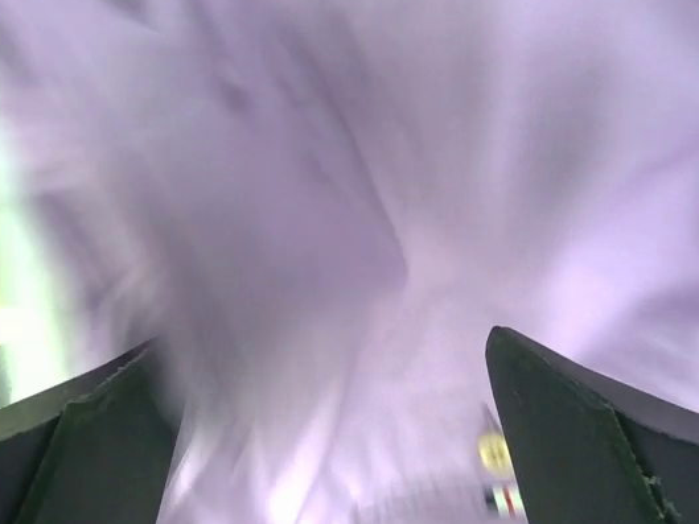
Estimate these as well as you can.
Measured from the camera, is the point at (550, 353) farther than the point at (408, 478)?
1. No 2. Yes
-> 1. No
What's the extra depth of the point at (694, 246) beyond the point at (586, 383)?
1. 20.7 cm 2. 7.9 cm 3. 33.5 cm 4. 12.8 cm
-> 2. 7.9 cm
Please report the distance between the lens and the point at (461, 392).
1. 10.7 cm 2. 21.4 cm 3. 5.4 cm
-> 2. 21.4 cm
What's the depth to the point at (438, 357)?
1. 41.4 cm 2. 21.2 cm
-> 2. 21.2 cm
